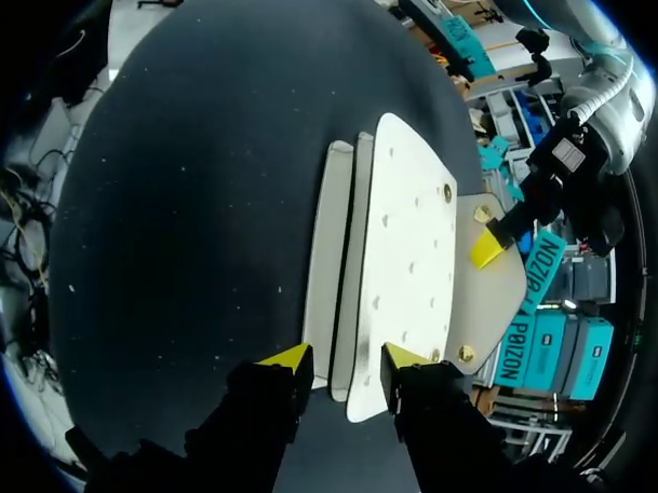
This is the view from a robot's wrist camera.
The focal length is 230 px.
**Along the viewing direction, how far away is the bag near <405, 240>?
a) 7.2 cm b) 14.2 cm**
b

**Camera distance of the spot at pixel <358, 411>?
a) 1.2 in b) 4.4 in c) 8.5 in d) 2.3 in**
b

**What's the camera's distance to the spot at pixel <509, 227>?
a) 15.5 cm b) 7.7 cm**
a

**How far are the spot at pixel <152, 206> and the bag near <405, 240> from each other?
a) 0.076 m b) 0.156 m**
b

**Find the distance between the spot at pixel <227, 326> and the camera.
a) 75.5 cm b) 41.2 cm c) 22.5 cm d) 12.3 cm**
d

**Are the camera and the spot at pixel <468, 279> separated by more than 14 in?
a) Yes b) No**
b

